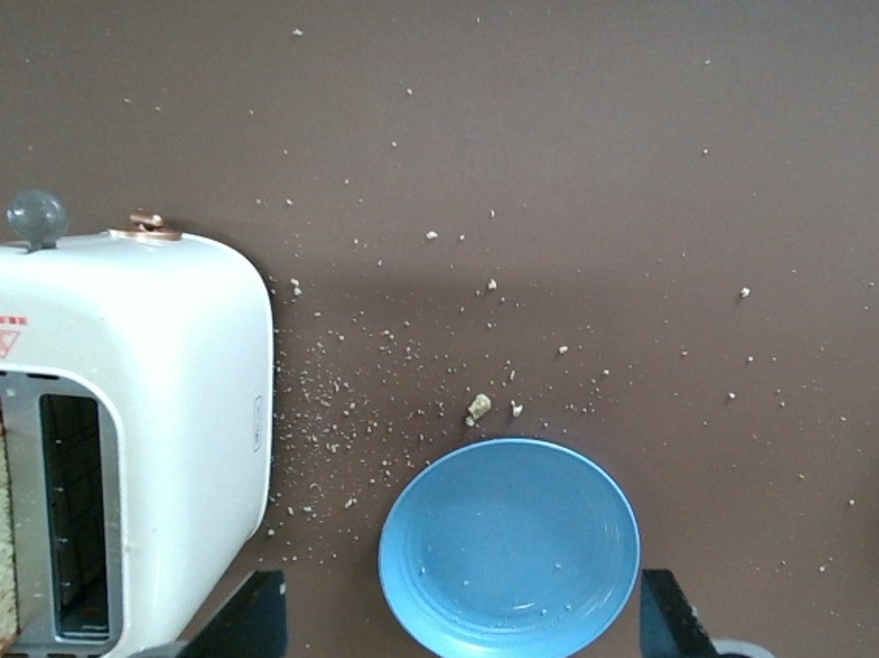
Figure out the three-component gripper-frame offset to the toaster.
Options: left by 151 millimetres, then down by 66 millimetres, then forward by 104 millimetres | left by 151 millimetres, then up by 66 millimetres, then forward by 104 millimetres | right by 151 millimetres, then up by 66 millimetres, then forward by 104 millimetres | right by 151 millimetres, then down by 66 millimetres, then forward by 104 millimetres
left by 151 millimetres, then up by 66 millimetres, then forward by 104 millimetres
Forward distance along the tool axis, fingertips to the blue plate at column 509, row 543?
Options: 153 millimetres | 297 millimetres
297 millimetres
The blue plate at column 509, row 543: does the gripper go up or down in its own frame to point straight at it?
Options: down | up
down
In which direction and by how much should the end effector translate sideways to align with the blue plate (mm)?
Right by 15 millimetres
